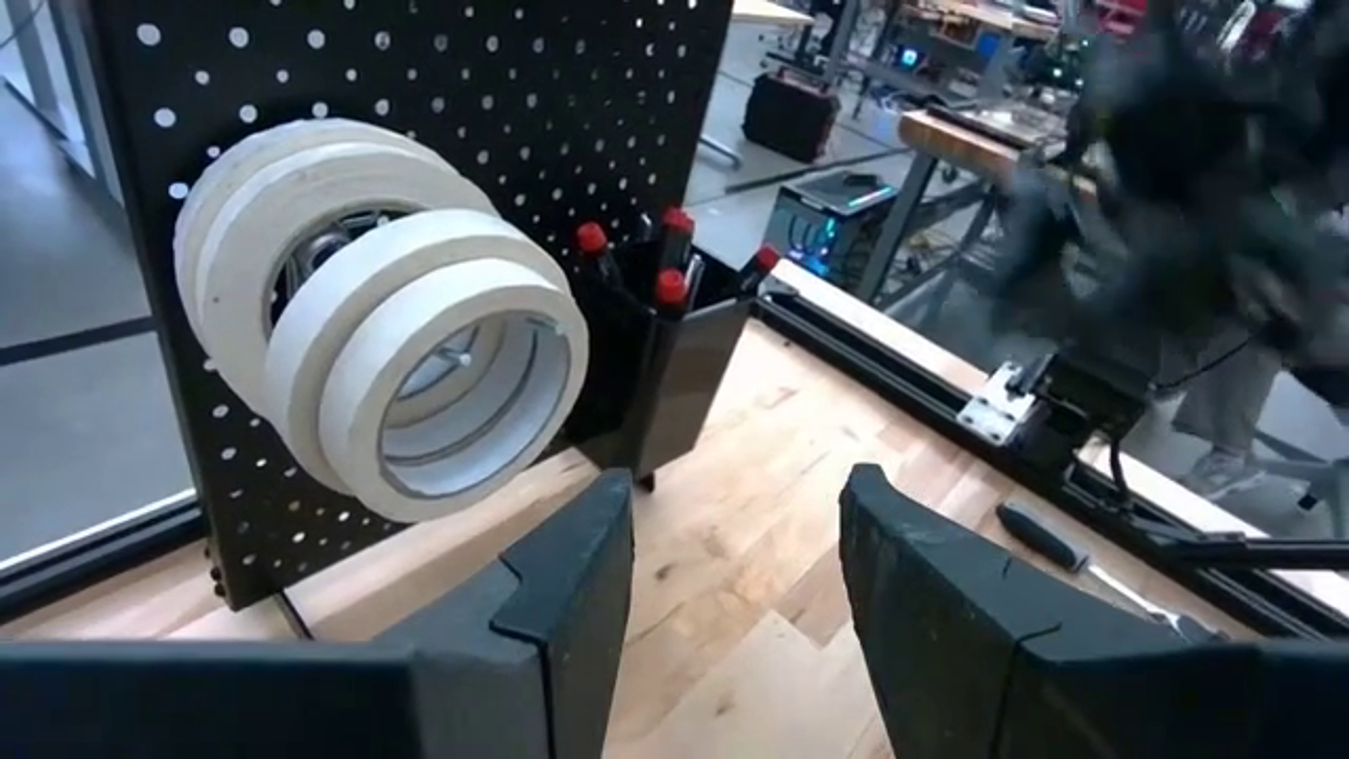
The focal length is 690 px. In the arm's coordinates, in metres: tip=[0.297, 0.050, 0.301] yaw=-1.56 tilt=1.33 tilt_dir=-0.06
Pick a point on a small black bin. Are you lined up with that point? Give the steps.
Small black bin: pixel (686, 370)
Spot straight below the gripper: below the picture
Gap right in the picture ≈ 0.029 m
Gap up in the picture ≈ 0.257 m
Picture right, in the arm's axes = (cos(yaw), sin(yaw)) = (cos(-1.56), sin(-1.56)) = (0.011, -1.000)
Picture up, in the arm's axes = (-sin(yaw), cos(yaw)) = (1.000, 0.011)
Move = gap right * picture right + gap up * picture up = 0.029 * (0.011, -1.000) + 0.257 * (1.000, 0.011) = (0.257, -0.026) m
New position = tip + move = (0.297, 0.050) + (0.257, -0.026) = (0.554, 0.024) m
Distance to move = sqrt(0.257^2 + (-0.026)^2) = 0.258 m
Lined up (within 0.02 m)? 0.258 >= 0.02, so no
